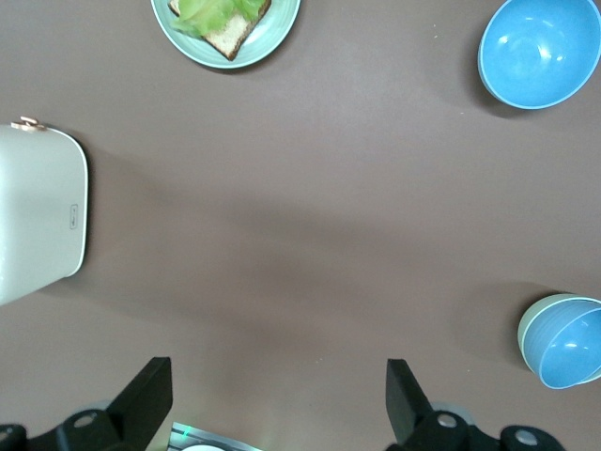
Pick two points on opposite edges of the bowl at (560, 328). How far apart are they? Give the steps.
Real span ≈ 12.9 cm
Opposite edges: (559, 294), (559, 388)
Apparent span = 388 − 294 = 94 px
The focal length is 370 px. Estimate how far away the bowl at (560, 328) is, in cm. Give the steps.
Depth = focal length × real span ÷ apparent span = 370 × 12.9 ÷ 94 = 50.8 cm
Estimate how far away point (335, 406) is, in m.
0.620
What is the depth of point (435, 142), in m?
0.503
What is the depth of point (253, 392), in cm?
63.0
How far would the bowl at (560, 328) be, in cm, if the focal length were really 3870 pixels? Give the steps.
Depth = focal length × real span ÷ apparent span = 3870 × 12.9 ÷ 94 = 531.1 cm
